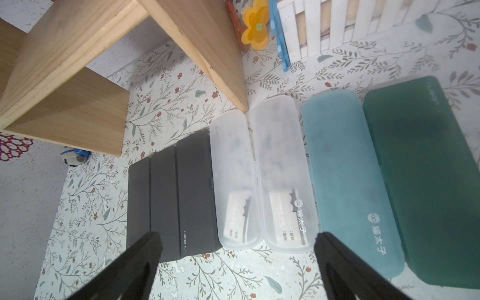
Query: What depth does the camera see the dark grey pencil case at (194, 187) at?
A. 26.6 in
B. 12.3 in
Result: B
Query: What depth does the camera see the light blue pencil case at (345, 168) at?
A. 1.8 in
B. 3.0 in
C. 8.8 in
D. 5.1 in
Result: C
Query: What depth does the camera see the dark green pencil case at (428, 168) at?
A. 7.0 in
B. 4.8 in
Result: A
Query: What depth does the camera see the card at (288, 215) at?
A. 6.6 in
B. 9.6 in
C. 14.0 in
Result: B
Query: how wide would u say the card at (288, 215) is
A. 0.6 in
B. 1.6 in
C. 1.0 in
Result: B
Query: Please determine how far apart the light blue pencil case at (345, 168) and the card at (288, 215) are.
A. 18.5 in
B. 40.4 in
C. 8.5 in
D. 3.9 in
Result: D
